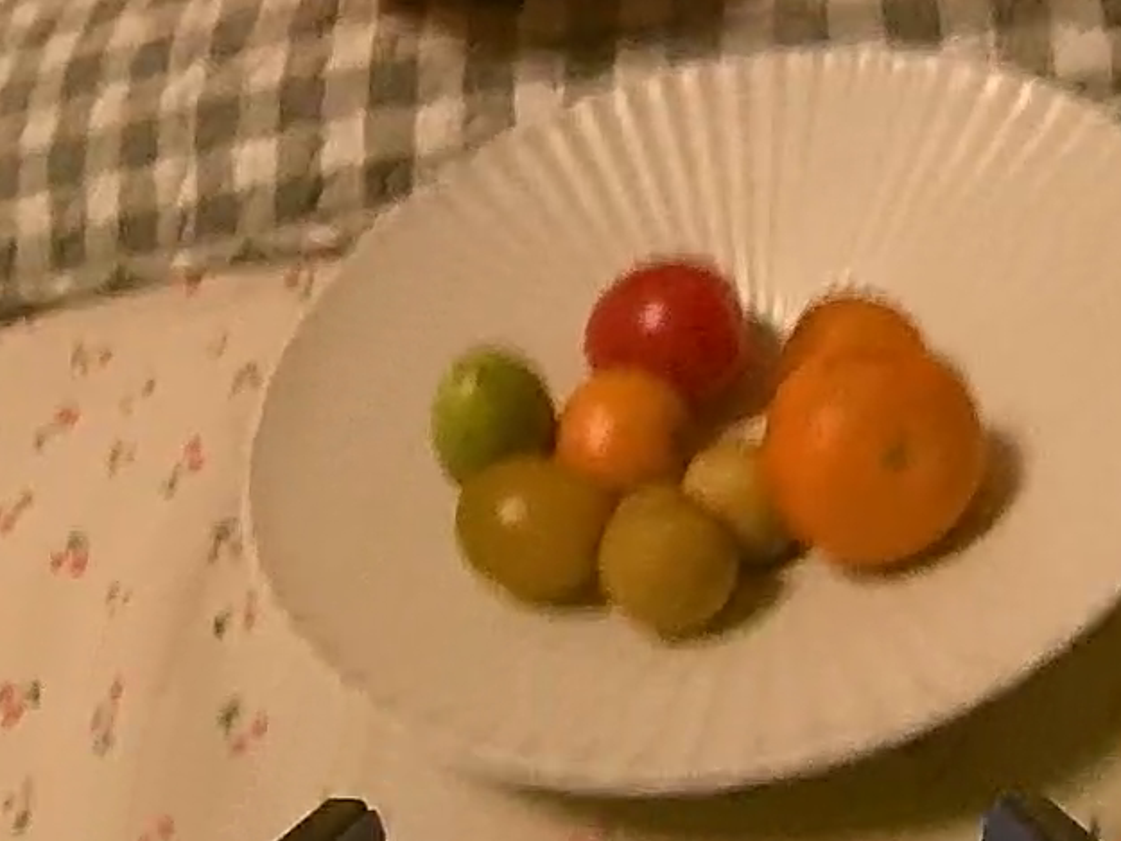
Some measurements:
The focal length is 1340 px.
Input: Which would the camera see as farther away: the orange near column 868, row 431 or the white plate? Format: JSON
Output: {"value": "white plate"}
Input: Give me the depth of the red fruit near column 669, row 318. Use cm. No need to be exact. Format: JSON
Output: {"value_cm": 29}
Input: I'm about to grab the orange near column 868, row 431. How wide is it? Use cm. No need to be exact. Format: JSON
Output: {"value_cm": 4}
